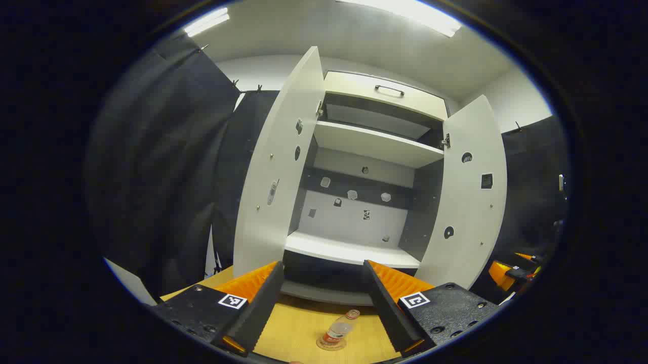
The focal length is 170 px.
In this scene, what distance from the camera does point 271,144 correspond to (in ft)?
0.80

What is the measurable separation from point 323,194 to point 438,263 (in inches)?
21.72

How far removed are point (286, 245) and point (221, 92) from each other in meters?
1.15

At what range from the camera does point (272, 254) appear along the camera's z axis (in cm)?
34.9

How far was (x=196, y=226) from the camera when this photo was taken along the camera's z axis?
2.308ft

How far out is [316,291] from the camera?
45.2cm

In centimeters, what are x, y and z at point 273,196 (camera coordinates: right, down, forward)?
(-9.6, 2.6, 30.2)

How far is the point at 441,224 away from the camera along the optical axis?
1.242ft

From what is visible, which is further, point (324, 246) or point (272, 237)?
point (324, 246)

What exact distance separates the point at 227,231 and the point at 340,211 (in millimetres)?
710

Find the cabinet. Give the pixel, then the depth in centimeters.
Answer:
(364, 152), 67.1 centimeters

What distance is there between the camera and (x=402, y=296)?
7.2cm

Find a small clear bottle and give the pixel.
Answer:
[337, 329]

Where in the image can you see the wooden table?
[298, 323]

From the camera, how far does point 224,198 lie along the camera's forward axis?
0.86 m

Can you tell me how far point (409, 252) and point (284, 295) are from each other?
0.55m

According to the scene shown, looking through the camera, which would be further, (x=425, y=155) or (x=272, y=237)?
(x=425, y=155)

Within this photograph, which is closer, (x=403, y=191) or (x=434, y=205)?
(x=434, y=205)

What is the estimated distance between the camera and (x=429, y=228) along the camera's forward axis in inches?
17.98

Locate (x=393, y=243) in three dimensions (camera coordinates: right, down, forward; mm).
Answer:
(336, 320, 677)
